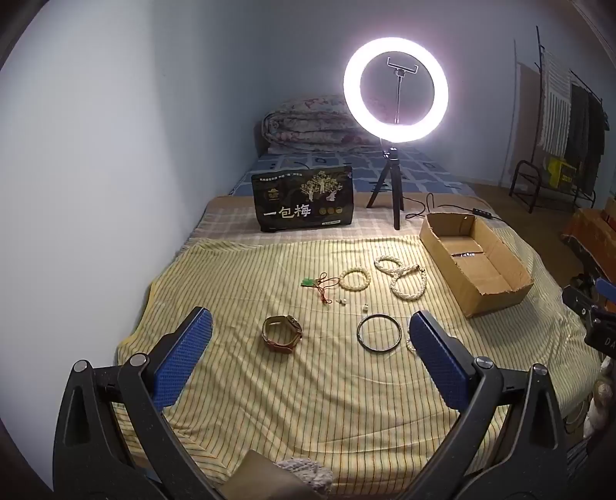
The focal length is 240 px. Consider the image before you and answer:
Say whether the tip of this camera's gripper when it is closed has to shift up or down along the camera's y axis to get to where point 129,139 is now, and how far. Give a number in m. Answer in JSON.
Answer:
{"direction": "up", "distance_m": 0.231}

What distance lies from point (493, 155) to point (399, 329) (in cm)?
223.7

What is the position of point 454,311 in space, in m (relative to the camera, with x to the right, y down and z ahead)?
(0.254, 0.119, 0.346)

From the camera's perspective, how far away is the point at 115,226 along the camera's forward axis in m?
0.312

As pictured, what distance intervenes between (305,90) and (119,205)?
1.481m

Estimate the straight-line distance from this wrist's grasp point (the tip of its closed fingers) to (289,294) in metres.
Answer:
0.283

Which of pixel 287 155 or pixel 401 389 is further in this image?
pixel 287 155

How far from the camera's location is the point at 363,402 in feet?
0.810

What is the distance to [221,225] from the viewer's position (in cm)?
60.8

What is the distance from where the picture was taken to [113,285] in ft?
0.988

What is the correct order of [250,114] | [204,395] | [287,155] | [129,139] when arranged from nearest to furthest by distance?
[204,395]
[129,139]
[250,114]
[287,155]

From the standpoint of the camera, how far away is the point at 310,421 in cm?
23.1

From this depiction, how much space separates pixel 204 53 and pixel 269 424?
0.922 m

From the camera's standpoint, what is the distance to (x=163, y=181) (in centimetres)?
45.6

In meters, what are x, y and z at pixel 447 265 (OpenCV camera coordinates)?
(0.258, 0.041, 0.388)

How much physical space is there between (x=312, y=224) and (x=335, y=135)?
0.833 m

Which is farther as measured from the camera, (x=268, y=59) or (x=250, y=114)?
(x=268, y=59)

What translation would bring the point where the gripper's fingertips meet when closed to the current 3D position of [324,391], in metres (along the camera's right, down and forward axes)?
(0.021, 0.157, 0.133)

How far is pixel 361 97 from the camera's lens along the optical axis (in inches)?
16.89

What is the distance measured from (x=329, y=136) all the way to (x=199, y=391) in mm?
1253

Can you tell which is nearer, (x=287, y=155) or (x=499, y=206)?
(x=287, y=155)

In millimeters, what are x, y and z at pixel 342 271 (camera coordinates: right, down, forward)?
(65, 54, 448)

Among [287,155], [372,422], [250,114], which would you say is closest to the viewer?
[372,422]

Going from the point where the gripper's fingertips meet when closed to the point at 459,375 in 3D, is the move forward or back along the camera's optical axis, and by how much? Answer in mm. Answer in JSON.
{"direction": "back", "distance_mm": 73}

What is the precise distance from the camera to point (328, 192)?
21.59 inches

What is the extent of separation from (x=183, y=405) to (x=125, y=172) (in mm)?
401

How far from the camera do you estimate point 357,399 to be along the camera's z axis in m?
0.251
